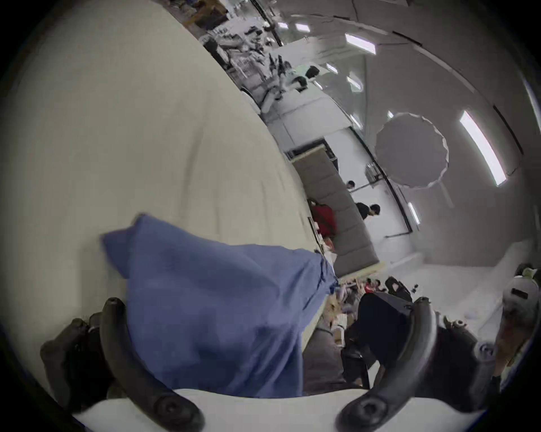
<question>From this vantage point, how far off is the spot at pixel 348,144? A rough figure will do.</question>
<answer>It's roughly 6.66 metres from the lens.</answer>
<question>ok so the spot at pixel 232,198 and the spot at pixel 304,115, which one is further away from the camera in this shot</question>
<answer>The more distant is the spot at pixel 304,115.</answer>
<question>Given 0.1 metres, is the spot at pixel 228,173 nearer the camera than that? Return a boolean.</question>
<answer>false</answer>
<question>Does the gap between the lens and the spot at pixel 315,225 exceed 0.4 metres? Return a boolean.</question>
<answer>true</answer>
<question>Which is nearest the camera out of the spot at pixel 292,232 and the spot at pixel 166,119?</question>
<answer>That would be the spot at pixel 166,119.</answer>
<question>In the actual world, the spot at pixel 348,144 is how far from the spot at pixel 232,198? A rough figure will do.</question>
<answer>Straight line: 8.24 metres.</answer>
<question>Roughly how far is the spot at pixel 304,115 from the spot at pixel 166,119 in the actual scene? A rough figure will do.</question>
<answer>Estimated: 3.53 metres.</answer>
